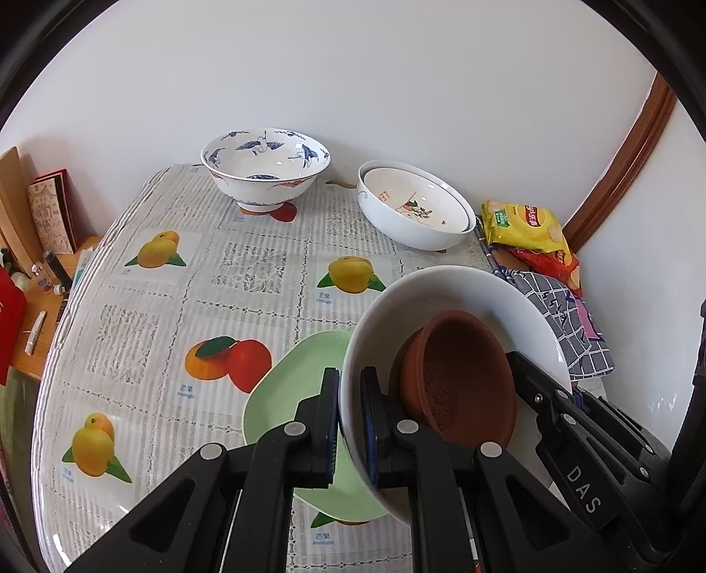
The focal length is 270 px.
The image puts the stacked bowls @ (415, 212) at a depth of 435 millimeters.
The distance from the camera to the surface at (497, 308) is 133 millimeters.
From where the picture was taken, the counter @ (247, 273) is about 289 millimeters away.
The depth of the surface at (514, 238) exceeds that of the surface at (533, 321) by 297 millimeters.
